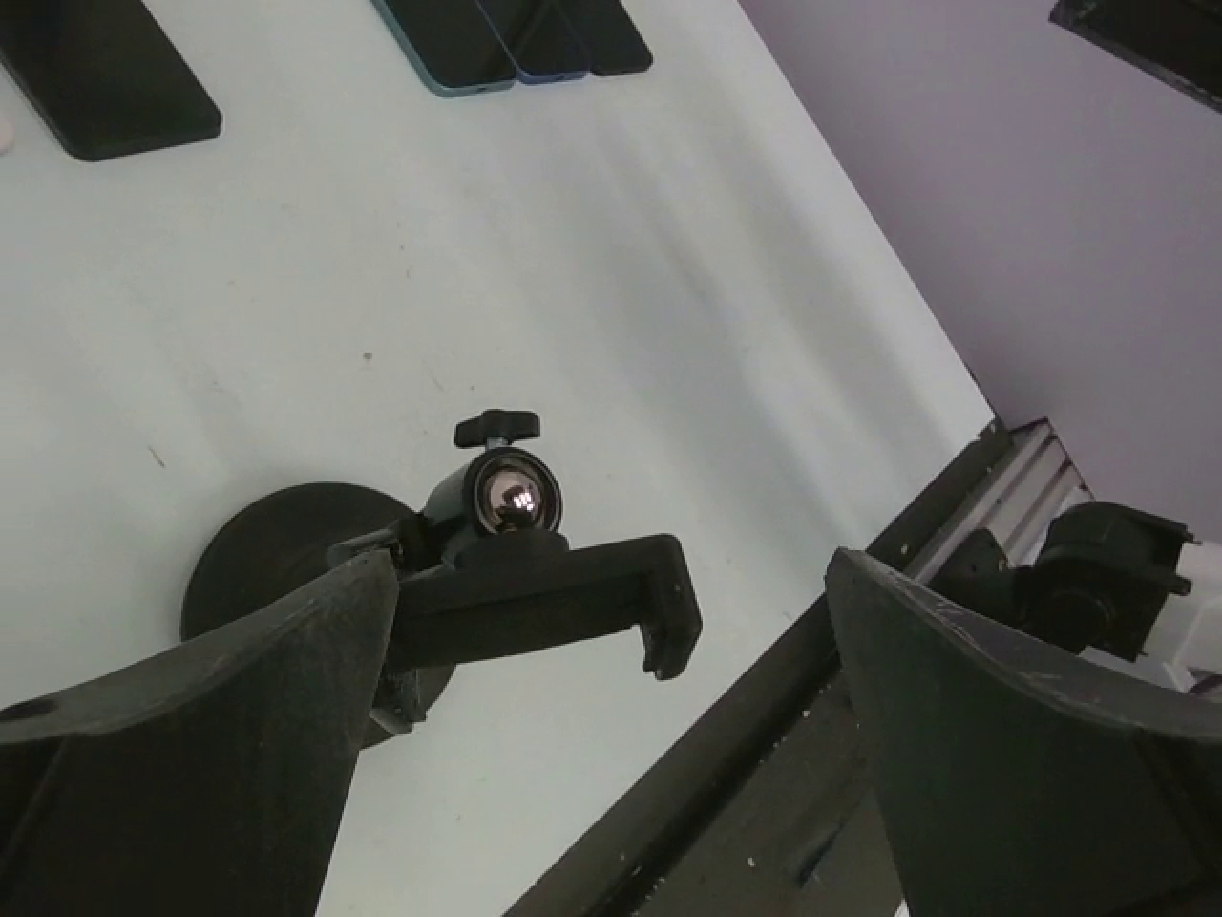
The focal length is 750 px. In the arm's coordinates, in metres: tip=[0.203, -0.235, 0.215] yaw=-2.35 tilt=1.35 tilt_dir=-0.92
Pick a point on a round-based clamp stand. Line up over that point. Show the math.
Round-based clamp stand: pixel (526, 591)
Going straight down, the gripper lands at: (568, 573)
Gap right in the picture ≈ -0.008 m
Gap up in the picture ≈ -0.005 m
Picture right, in the arm's axes = (cos(yaw), sin(yaw)) = (cos(-2.35), sin(-2.35)) = (-0.703, -0.711)
Picture up, in the arm's axes = (-sin(yaw), cos(yaw)) = (0.711, -0.703)
Move = gap right × picture right + gap up × picture up = -0.008 × (-0.703, -0.711) + (-0.005) × (0.711, -0.703) = (0.002, 0.009) m
New position = tip + move = (0.203, -0.235) + (0.002, 0.009) = (0.205, -0.226) m
Distance to move = √(0.002² + 0.009²) = 0.009 m
Already lined up (within 0.02 m)? 0.009 < 0.02, so yes
